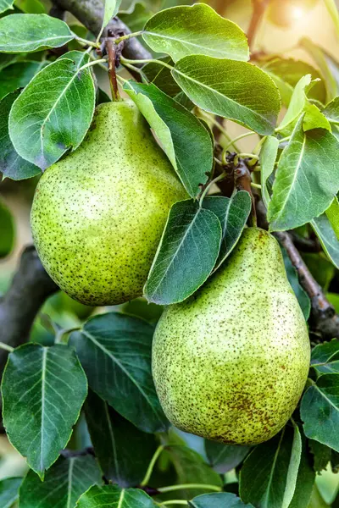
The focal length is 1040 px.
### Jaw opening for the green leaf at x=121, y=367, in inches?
1.5 in

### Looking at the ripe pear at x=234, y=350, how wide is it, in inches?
2.8 in

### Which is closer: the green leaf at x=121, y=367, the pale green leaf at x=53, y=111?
the pale green leaf

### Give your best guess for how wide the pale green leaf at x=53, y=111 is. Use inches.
1.3 in

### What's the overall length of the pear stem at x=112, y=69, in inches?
1.2 in

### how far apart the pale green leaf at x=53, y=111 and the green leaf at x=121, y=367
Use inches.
6.3 in

